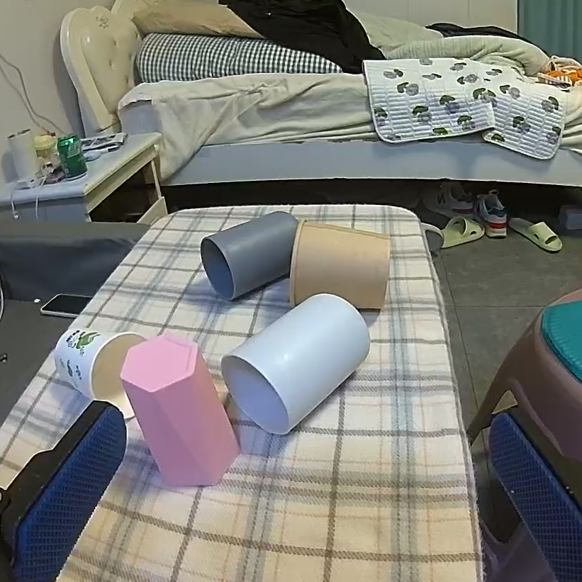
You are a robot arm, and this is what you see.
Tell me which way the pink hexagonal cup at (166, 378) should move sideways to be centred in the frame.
Right.

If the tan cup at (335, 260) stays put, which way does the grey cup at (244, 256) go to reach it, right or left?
Right.

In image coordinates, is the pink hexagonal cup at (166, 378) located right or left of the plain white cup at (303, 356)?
Left.

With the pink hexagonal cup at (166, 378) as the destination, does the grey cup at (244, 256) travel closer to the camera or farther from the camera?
Closer.

